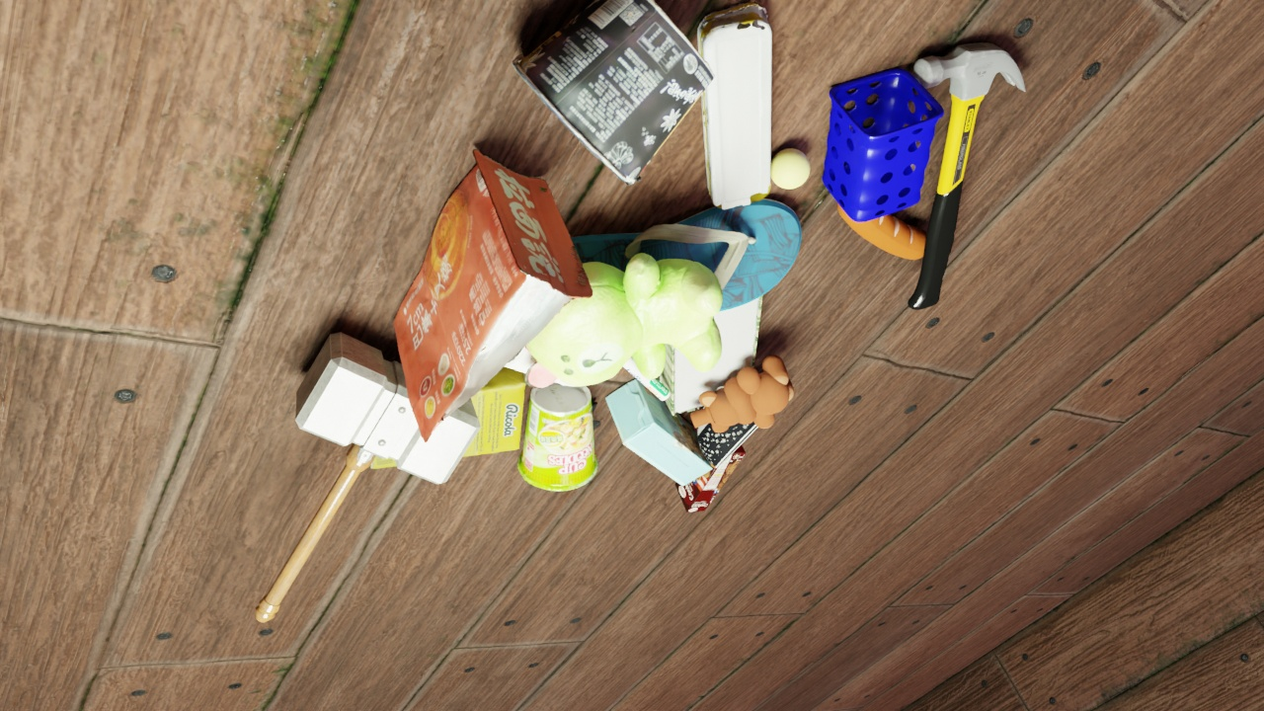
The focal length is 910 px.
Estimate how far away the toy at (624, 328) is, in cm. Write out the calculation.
Opposite edges: (525, 347), (714, 321)
Physical size ≈ 18.3 cm
Apparent size = √((714 − 525)² + (347 − 321)²) = 191 px
Depth = focal length × physical size ÷ apparent size = 910 × 18.3 ÷ 191 = 87.2 cm
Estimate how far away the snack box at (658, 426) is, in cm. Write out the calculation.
Opposite edges: (609, 393), (703, 475)
Physical size ≈ 16.1 cm
Apparent size = √((703 − 609)² + (475 − 393)²) = 125 px
Depth = focal length × physical size ÷ apparent size = 910 × 16.1 ÷ 125 = 117.2 cm
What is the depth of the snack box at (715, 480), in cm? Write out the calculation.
Opposite edges: (678, 495), (745, 452)
Physical size ≈ 11.4 cm
Apparent size = √((745 − 678)² + (495 − 452)²) = 80 px
Depth = focal length × physical size ÷ apparent size = 910 × 11.4 ÷ 80 = 129.7 cm
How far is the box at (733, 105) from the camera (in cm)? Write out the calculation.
Opposite edges: (735, 5), (733, 207)
Physical size ≈ 18.8 cm
Apparent size = √((735 − 733)² + (207 − 5)²) = 202 px
Depth = focal length × physical size ÷ apparent size = 910 × 18.8 ÷ 202 = 84.7 cm
